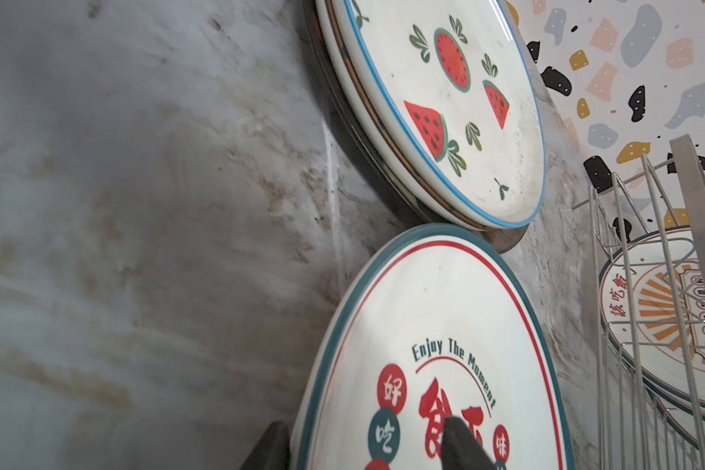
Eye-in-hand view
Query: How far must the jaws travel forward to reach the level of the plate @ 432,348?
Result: Approximately 0.056 m.
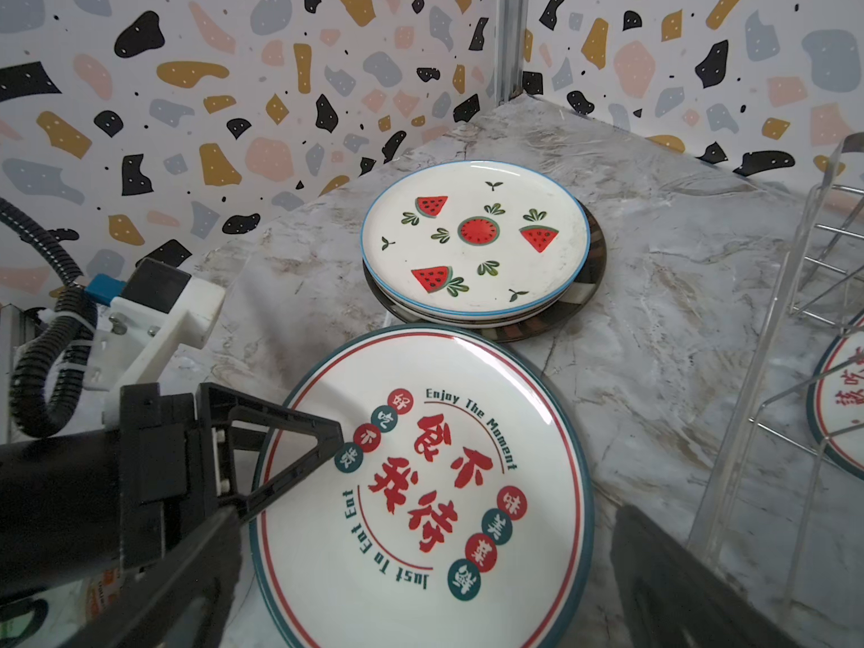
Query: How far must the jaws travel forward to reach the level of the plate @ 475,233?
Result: Approximately 0.290 m.
